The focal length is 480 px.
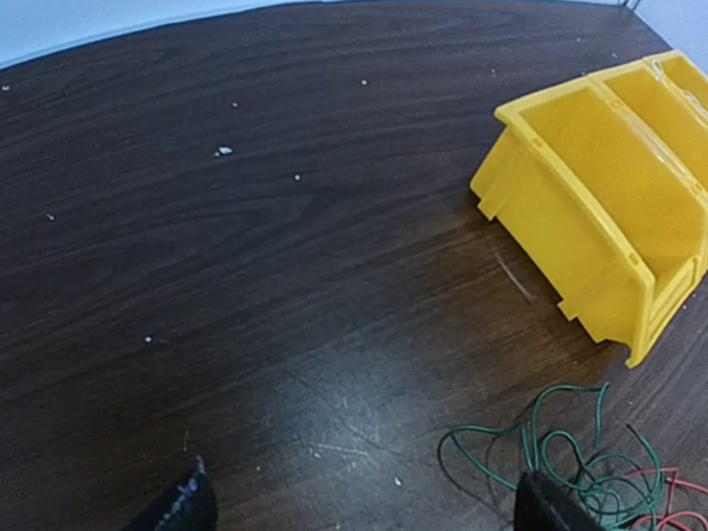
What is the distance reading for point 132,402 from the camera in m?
0.224

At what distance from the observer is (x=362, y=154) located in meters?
0.338

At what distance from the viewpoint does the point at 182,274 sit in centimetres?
26.5

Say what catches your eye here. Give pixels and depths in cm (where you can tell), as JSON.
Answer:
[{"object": "dark green cable", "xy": [561, 450]}, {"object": "yellow bins", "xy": [617, 195], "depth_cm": 33.5}]

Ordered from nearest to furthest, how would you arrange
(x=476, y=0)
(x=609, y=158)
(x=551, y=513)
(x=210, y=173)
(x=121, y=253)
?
(x=551, y=513) < (x=121, y=253) < (x=210, y=173) < (x=609, y=158) < (x=476, y=0)

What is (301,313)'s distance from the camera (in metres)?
0.269

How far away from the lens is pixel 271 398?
24.1 cm

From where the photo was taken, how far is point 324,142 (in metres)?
0.336

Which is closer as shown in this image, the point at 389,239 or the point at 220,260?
the point at 220,260

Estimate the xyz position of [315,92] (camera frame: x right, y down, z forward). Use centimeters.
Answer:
(-3.1, -13.7, 36.3)

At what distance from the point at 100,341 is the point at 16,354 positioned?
5.3 centimetres

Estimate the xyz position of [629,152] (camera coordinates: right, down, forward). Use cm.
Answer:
(20.7, -8.4, 31.1)

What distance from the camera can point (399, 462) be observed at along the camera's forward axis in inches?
9.34

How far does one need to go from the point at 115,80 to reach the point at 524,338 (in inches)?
14.20

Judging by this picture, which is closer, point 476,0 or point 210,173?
point 210,173

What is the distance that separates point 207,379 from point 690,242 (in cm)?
34.0

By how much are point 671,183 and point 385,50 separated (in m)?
0.275

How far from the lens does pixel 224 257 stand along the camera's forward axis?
27.6cm
